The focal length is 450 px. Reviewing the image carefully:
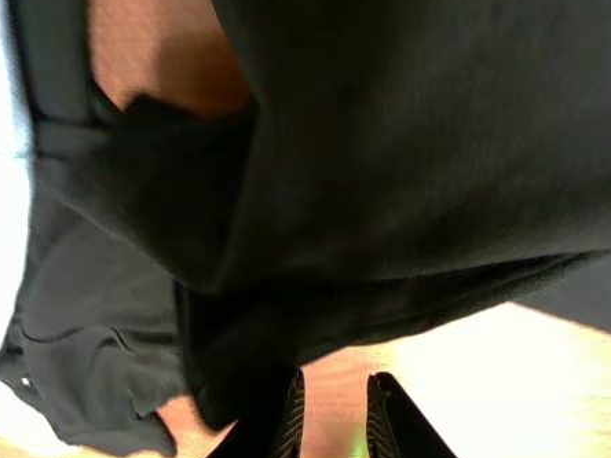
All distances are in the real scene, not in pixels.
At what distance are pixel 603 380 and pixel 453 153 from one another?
17.1 cm

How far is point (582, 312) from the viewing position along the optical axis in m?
0.195

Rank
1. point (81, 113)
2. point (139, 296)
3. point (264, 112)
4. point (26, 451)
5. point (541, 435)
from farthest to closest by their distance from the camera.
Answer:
1. point (26, 451)
2. point (541, 435)
3. point (139, 296)
4. point (81, 113)
5. point (264, 112)

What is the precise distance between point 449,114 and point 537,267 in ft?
0.244

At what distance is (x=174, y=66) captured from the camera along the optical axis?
0.532 feet

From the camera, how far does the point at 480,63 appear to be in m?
0.133

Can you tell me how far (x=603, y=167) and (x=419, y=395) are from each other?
0.593 feet

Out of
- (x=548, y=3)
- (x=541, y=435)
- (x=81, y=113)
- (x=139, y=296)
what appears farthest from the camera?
(x=541, y=435)

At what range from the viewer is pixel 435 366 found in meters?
0.249

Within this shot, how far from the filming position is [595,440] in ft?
0.874

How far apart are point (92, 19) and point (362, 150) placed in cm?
10.2

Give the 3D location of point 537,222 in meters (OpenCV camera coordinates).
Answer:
(0.084, -0.003, 0.156)

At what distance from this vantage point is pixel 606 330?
201 millimetres

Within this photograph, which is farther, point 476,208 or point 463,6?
point 476,208

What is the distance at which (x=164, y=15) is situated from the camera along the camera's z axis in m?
0.152

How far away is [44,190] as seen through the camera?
7.59 inches

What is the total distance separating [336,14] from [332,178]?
0.054 meters

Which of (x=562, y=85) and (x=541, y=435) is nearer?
(x=562, y=85)

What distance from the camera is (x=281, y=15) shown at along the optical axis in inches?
5.35

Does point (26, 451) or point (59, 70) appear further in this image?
point (26, 451)

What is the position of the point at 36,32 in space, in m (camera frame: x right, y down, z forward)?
(-0.090, -0.066, 0.157)

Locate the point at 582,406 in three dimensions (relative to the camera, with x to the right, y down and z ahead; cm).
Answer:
(16.1, 10.3, 24.6)
